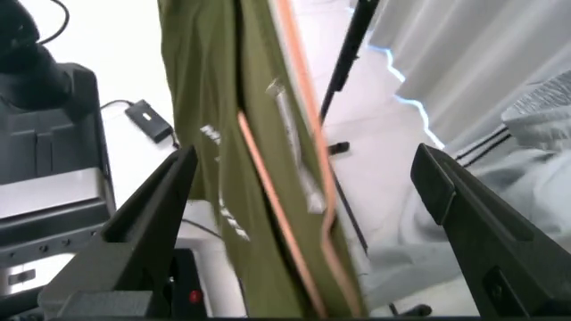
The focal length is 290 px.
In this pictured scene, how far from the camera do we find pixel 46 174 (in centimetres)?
40.9

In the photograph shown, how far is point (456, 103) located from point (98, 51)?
67.35 inches

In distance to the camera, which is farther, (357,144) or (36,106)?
(357,144)

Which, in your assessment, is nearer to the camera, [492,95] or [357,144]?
[492,95]

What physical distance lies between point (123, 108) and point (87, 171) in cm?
100.9

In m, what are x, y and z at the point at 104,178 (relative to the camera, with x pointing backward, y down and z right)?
(-0.433, 0.030, -0.268)

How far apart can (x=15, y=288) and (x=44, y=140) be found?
0.21 meters

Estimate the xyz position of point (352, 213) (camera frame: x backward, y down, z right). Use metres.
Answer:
(-1.196, 0.227, 0.293)

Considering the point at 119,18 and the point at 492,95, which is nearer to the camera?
the point at 492,95

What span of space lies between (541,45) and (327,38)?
3.337ft

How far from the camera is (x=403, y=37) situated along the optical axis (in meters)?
1.53

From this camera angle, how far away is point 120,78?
1368mm

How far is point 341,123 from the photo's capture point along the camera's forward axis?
1.41 metres

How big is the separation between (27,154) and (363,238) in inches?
42.01

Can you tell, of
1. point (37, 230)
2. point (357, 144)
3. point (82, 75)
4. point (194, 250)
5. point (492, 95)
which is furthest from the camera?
point (357, 144)

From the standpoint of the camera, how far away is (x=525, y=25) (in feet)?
3.03

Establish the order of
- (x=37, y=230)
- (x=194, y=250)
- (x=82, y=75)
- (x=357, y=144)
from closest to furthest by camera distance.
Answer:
(x=37, y=230)
(x=82, y=75)
(x=194, y=250)
(x=357, y=144)

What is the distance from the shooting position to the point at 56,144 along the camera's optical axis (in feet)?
1.42

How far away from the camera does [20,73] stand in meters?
0.39

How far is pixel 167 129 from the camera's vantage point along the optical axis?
1237 mm

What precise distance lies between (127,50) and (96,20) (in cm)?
27.6

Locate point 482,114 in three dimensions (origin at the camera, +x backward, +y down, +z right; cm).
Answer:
(-114.9, -17.9, 80.7)

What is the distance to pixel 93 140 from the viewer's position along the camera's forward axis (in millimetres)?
452
